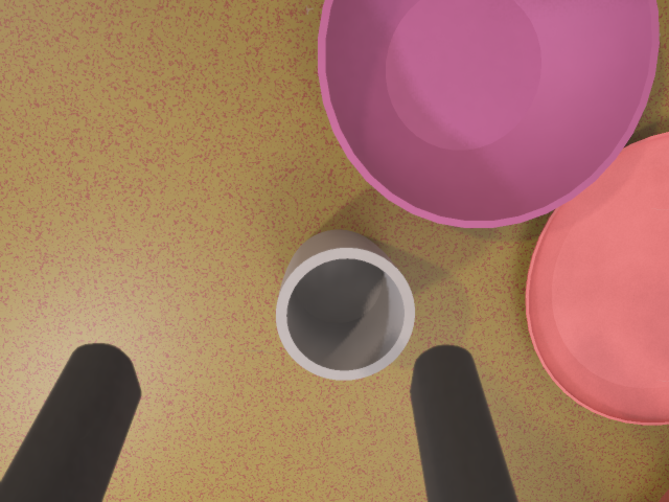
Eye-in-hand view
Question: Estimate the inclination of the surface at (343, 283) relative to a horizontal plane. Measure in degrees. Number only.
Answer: 0

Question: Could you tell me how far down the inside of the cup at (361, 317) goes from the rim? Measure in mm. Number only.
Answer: 49

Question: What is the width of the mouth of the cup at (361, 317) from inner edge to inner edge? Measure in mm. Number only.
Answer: 46

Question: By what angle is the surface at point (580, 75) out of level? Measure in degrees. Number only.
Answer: 42

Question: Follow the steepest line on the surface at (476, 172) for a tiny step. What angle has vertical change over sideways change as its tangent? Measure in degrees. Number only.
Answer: 41

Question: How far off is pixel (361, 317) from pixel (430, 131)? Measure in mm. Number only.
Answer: 95

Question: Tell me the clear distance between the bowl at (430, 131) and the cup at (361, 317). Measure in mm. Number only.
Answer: 20

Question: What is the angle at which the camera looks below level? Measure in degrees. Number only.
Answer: 77

